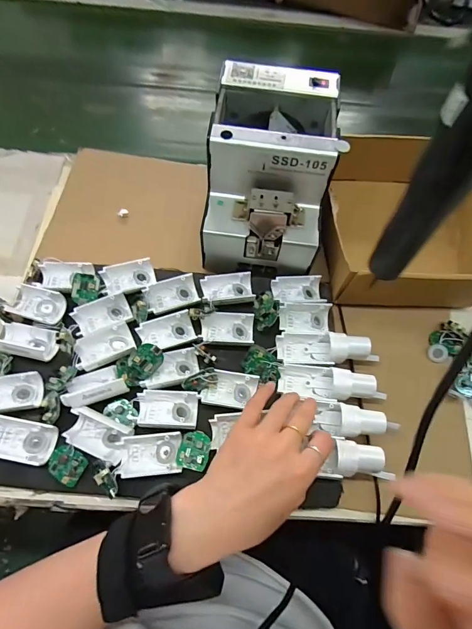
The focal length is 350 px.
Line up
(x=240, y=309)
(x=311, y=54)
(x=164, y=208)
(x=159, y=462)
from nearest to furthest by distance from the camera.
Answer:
(x=159, y=462) < (x=240, y=309) < (x=164, y=208) < (x=311, y=54)

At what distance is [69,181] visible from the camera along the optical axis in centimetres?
48.9

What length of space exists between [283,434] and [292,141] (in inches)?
10.49

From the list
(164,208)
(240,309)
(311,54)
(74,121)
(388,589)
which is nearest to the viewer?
(388,589)

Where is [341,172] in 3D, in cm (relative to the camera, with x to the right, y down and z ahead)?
(15.8, -21.2, 52.8)

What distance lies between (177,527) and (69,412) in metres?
0.154

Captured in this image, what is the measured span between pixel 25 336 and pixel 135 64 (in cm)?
92.0

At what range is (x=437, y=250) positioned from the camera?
470 mm

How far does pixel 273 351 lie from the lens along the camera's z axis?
37.8 cm

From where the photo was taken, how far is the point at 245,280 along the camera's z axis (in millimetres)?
411

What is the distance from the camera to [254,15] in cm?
72.6

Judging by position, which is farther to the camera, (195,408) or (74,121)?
(74,121)

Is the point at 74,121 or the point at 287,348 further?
the point at 74,121

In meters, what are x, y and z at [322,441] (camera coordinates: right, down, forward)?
(0.070, 0.103, 0.286)

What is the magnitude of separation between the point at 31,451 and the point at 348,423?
0.946 ft

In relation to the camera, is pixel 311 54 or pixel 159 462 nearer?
pixel 159 462

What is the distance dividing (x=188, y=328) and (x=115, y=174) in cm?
26.1

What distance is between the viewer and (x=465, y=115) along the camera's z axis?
0.604ft

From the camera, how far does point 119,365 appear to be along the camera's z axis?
35.8 cm

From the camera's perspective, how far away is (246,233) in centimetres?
37.0

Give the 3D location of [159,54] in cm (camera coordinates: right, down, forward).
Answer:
(-20.4, -69.5, 95.0)

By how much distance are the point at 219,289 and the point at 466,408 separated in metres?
0.294

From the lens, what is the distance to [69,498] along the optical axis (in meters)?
0.333
